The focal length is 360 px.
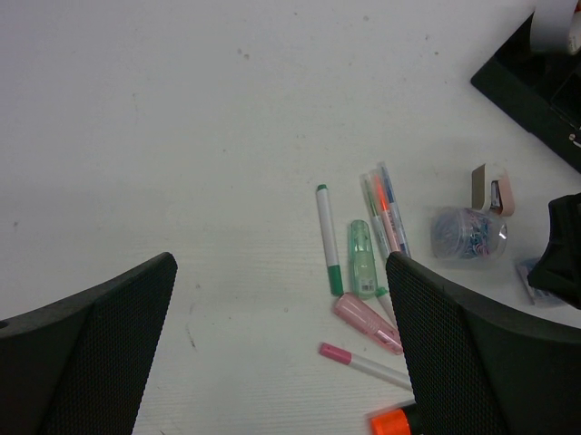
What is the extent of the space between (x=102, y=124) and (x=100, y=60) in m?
0.086

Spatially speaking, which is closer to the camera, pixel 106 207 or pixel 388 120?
pixel 106 207

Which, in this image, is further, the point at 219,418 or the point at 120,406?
the point at 219,418

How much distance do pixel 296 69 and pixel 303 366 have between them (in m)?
0.349

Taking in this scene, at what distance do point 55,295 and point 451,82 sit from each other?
1.732ft

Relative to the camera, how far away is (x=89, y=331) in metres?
0.092

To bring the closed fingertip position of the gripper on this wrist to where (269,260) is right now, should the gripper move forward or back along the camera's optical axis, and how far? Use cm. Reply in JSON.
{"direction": "forward", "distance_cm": 22.5}

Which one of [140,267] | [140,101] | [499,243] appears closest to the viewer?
[140,267]

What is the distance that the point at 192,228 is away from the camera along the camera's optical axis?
0.372 m

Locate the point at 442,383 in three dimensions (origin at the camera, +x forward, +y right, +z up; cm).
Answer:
(9.3, 3.9, -4.3)

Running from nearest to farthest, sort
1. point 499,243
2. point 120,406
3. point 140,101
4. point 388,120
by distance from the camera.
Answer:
point 120,406
point 499,243
point 140,101
point 388,120

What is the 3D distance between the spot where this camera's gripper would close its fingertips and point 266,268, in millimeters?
225

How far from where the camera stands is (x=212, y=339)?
34.5cm

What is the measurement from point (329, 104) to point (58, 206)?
0.323 m

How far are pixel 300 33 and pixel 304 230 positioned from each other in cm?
26.6

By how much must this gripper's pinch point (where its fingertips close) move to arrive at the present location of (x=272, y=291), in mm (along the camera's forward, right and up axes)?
(217, -16, -49)

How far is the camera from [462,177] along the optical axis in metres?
0.435

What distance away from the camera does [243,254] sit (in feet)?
1.220

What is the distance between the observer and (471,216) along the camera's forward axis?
365mm

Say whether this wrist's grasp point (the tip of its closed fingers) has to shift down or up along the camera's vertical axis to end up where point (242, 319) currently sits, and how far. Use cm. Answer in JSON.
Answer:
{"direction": "down", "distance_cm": 7.5}

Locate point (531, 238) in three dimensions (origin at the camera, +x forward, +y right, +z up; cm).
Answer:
(42.5, 28.5, -2.2)

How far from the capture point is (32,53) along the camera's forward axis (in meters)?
0.402

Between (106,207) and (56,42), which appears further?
(56,42)

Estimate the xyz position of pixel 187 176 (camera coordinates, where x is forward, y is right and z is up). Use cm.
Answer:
(38.7, -11.9, 4.8)

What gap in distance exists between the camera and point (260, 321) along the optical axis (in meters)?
0.356

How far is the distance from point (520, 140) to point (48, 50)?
0.593m

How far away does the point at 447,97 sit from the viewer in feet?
1.523
